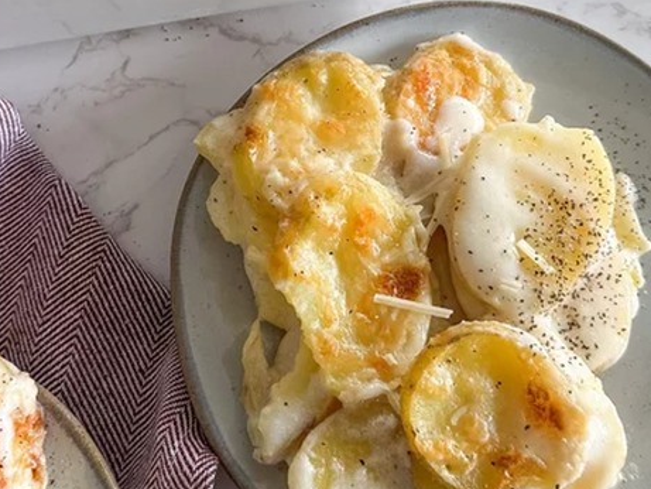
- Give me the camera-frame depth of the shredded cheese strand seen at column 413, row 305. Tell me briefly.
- Estimated at 617 millimetres.
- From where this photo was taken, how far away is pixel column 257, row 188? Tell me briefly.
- Close to 634 millimetres.
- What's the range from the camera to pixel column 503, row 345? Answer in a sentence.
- The camera is 605 millimetres from pixel column 503, row 345.
